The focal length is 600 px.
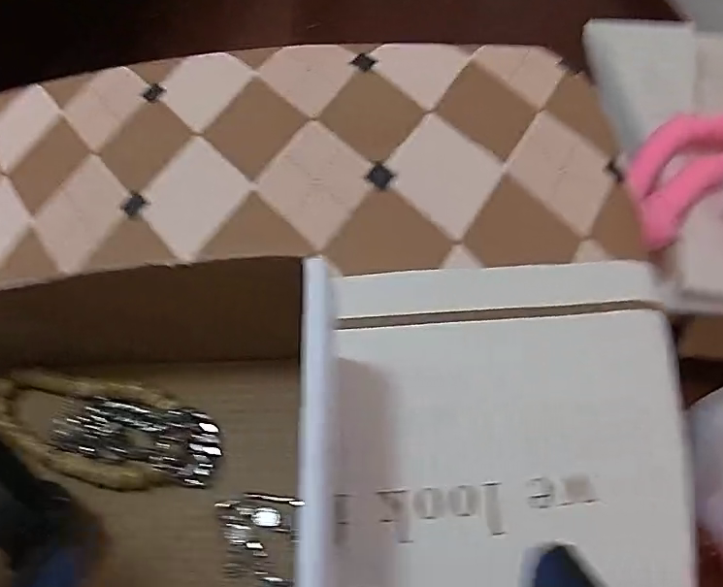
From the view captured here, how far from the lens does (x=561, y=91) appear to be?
0.311 meters

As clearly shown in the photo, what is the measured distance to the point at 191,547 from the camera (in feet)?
0.660

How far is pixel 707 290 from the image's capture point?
0.523m

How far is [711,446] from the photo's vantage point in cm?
56.1

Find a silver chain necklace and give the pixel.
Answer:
(142,439)

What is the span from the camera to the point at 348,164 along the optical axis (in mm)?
287

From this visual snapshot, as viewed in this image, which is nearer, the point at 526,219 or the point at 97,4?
the point at 526,219

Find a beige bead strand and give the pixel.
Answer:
(5,405)

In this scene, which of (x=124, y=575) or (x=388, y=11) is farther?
(x=388, y=11)

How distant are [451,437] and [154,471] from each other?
0.375 ft

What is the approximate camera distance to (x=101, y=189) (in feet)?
0.949

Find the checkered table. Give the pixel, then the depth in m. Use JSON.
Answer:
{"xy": [260, 150], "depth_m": 0.294}

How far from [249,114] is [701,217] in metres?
0.492

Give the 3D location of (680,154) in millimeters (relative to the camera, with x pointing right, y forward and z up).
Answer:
(361, 599, 167)

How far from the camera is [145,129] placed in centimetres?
30.8

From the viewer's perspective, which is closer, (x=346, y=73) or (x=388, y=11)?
(x=346, y=73)

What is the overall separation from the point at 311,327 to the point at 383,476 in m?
0.079

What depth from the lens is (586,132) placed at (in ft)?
0.970

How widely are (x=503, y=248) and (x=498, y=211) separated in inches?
0.82

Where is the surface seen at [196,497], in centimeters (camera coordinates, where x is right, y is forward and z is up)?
(-6.2, 21.1, -7.6)

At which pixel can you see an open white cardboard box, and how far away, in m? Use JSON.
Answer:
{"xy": [502, 423], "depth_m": 0.223}
